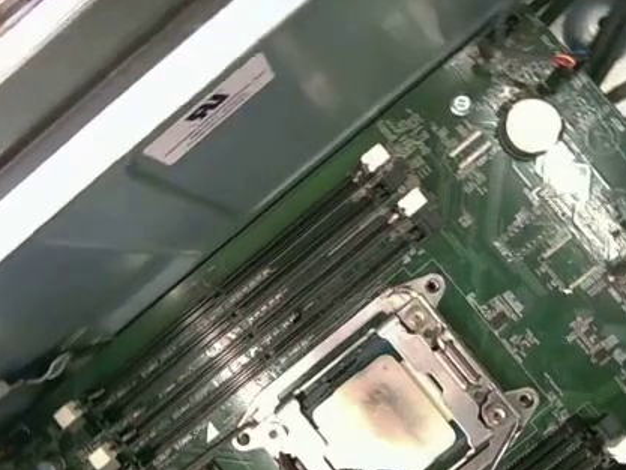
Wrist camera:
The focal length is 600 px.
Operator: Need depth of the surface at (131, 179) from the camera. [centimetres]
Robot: 12.3
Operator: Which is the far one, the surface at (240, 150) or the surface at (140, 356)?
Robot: surface at (140, 356)
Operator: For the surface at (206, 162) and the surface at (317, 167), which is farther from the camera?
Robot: surface at (317, 167)
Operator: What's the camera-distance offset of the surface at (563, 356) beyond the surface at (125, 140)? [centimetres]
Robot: 13.5
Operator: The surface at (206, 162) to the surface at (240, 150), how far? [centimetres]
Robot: 1.5
